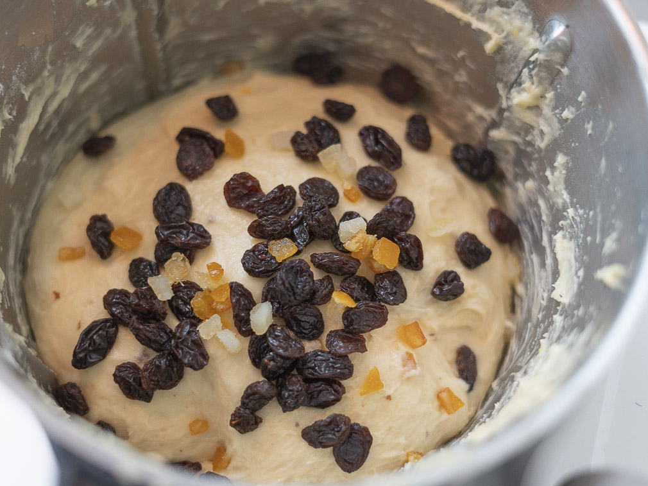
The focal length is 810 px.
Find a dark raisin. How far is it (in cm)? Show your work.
Location: (183, 235)
Edges: (155, 231), (211, 238)
Size in pixels = sqrt((211 - 155)**2 + (238 - 231)**2) = 56 px
Physical size ~ 1.5 cm
Distance from the camera = focal length * physical size / size in pixels = 810 * 1.5 / 56 = 21.7 cm
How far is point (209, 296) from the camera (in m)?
0.213
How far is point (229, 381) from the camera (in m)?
0.210
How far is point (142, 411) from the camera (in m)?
0.214
